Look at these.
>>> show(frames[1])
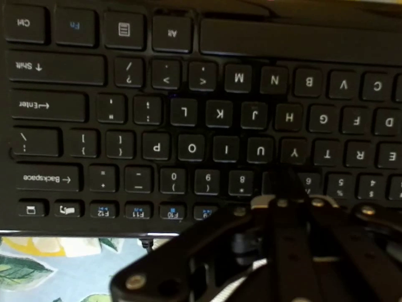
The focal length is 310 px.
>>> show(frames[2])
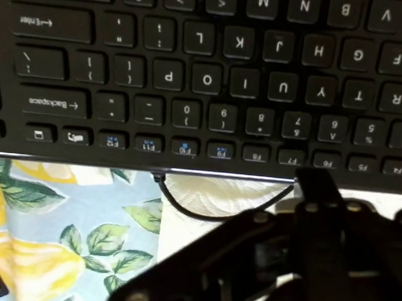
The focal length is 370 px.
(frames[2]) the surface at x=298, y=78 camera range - 17.4cm.
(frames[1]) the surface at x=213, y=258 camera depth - 10.4cm.
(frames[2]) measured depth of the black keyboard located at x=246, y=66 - 17.5cm.
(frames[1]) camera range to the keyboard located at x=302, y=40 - 15.4cm.
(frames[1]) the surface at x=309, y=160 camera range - 16.8cm.
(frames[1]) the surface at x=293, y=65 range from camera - 15.8cm.
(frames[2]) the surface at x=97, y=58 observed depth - 18.2cm.
